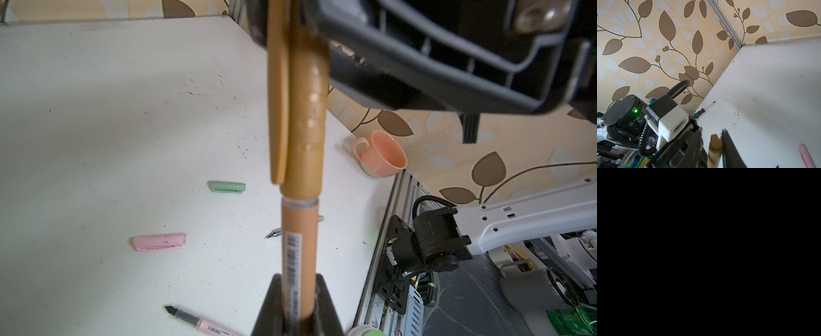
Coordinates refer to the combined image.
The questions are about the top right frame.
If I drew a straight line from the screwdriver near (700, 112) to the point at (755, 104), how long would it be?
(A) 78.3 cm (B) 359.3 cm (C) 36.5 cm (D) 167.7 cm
C
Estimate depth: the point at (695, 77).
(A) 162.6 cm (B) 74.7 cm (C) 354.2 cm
B
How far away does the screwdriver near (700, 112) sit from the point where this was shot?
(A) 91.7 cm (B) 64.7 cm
B
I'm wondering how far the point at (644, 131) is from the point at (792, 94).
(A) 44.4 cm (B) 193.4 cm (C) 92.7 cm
A
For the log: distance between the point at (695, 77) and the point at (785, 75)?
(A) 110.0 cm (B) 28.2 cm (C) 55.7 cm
C
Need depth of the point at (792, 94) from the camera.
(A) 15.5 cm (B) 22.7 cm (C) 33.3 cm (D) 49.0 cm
C
